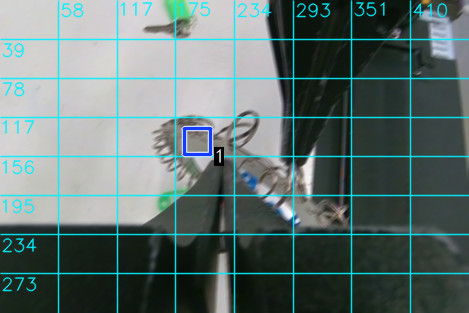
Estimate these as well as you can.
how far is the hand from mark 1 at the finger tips roughly 52 mm
